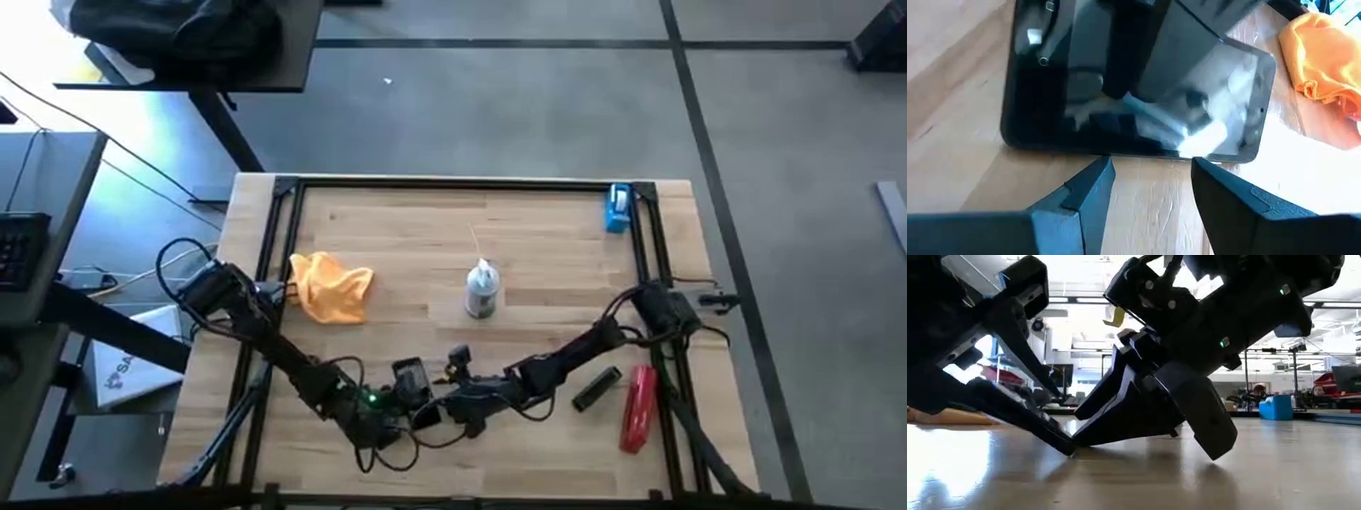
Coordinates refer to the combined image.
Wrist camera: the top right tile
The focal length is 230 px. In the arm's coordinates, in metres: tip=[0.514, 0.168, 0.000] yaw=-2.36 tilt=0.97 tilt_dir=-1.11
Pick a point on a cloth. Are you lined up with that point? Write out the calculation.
Cloth: at (1326, 64)
Going straight down, the gripper lands at: (1143, 176)
Gap right in the picture ~ 0.239 m
Gap up in the picture ~ 0.168 m
Picture right, in the arm's axes = (cos(yaw), sin(yaw)) = (cos(-2.36), sin(-2.36)) = (-0.710, -0.704)
Picture up, in the arm's axes = (-sin(yaw), cos(yaw)) = (0.704, -0.710)
Move = gap right * picture right + gap up * picture up = 0.239 * (-0.710, -0.704) + 0.168 * (0.704, -0.710) = (-0.051, -0.288) m
Goal = tip + move = (0.514, 0.168) + (-0.051, -0.288) = (0.463, -0.120) m
Length of the move = sqrt((-0.051)**2 + (-0.288)**2) = 0.292 m
Lined up (within 0.02 m)? 0.292 >= 0.02, so no
